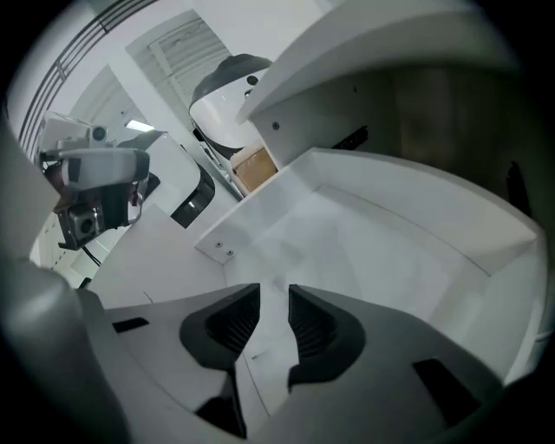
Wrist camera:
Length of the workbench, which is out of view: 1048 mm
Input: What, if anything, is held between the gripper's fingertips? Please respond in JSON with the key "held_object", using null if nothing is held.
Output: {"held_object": null}
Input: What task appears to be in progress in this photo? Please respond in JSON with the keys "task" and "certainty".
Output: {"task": "reaching toward or working at an open white drawer", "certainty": "low"}
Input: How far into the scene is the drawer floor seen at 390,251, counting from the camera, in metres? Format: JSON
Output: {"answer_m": 0.125}
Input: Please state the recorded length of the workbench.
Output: The recorded length of the workbench is 1048 mm.
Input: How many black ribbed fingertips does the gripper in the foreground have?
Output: The gripper has two black ribbed fingertips.
